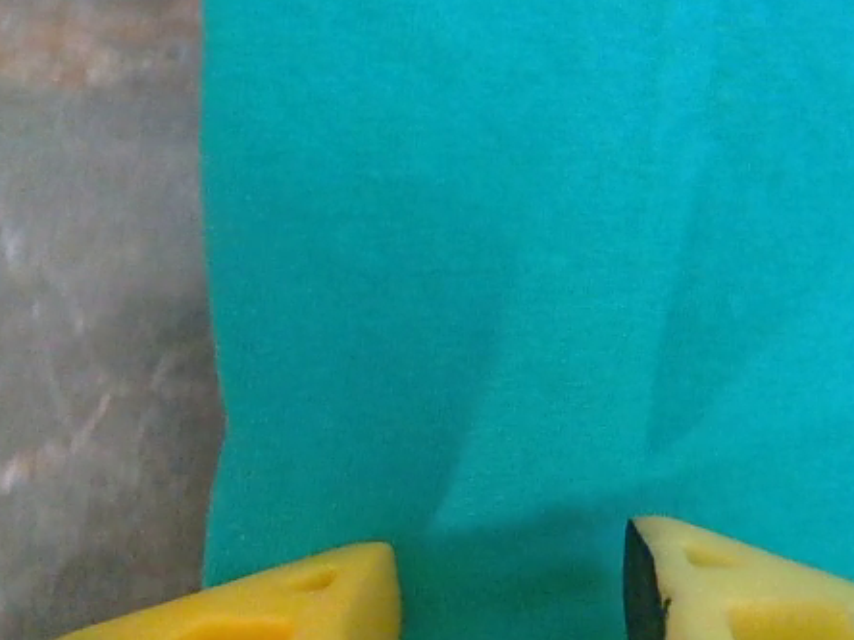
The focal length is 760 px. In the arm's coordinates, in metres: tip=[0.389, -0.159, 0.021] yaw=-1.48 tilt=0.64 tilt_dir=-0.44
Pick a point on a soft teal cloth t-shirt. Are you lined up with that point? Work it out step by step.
Soft teal cloth t-shirt: pixel (666, 158)
Spot straight below the gripper: (502, 557)
Gap right in the image: about 0.022 m
Gap up in the image: about 0.051 m
Image right, in the arm's axes = (cos(yaw), sin(yaw)) = (cos(-1.48), sin(-1.48)) = (0.091, -0.996)
Image up, in the arm's axes = (-sin(yaw), cos(yaw)) = (0.996, 0.091)
Move = gap right * image right + gap up * image up = 0.022 * (0.091, -0.996) + 0.051 * (0.996, 0.091) = (0.053, -0.017) m
Goal = tip + move = (0.389, -0.159) + (0.053, -0.017) = (0.442, -0.176) m
Length of the move = sqrt(0.053^2 + (-0.017)^2) = 0.056 m
Lined up (within 0.02 m)? 0.056 >= 0.02, so no
